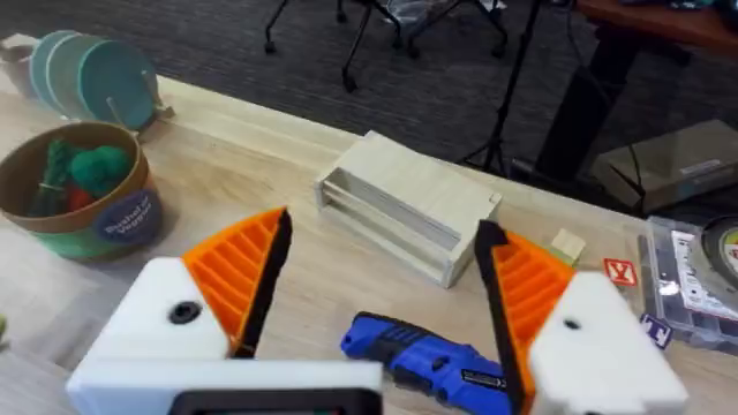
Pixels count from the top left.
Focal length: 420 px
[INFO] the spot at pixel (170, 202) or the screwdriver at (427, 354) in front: the screwdriver at (427, 354)
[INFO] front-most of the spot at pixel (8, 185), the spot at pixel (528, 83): the spot at pixel (8, 185)
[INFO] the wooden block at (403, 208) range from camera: 46.6 cm
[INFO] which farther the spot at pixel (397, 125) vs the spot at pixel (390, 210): the spot at pixel (397, 125)
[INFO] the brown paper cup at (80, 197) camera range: 45.4 cm
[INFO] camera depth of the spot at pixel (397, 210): 47.1 cm
